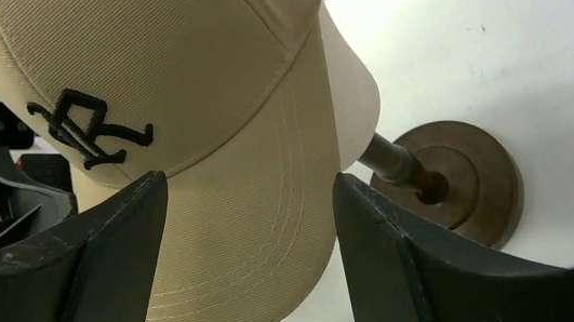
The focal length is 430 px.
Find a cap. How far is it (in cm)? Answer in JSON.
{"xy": [134, 0], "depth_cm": 16.0}
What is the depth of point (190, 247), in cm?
18.2
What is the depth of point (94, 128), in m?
0.170
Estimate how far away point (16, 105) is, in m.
0.173
